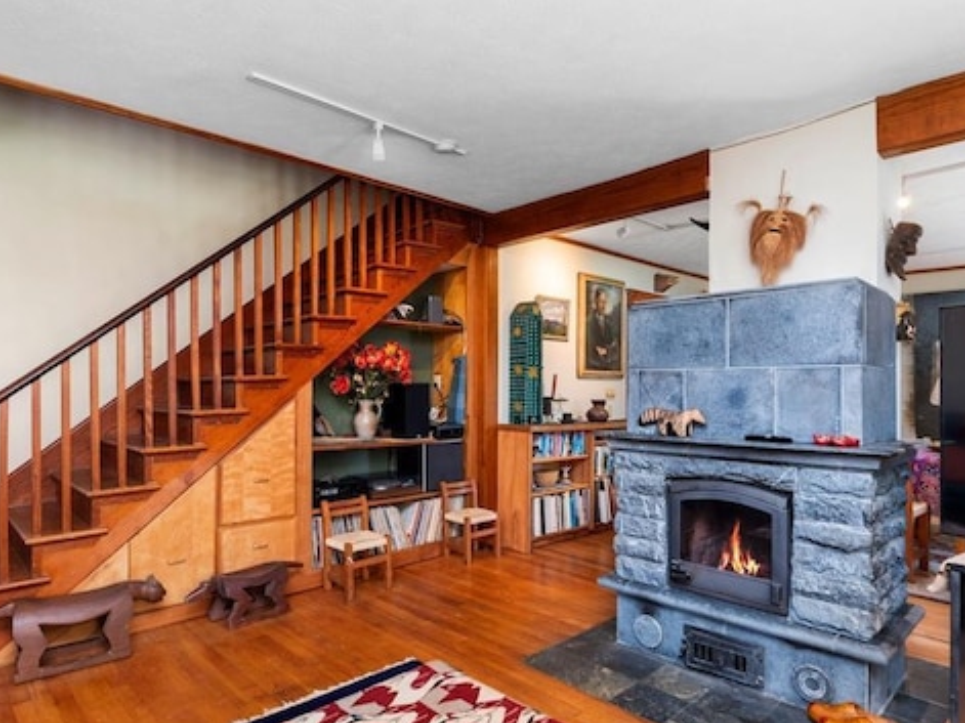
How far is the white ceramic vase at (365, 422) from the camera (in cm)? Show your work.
Opposite edges: (369, 399), (364, 439)
Physical size ≈ 28.2 cm
Size in pixels = √((369 - 364)² + (439 - 399)²) = 40 px
Focal length ≈ 590 px
Distance from the camera = focal length × physical size / size in pixels = 590 × 28.2 / 40 = 415.9 cm
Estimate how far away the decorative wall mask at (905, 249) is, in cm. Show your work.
Opposite edges: (910, 221), (890, 275)
Physical size ≈ 26.1 cm
Size in pixels = √((910 - 890)² + (275 - 221)²) = 58 px
Distance from the camera = focal length × physical size / size in pixels = 590 × 26.1 / 58 = 265.5 cm
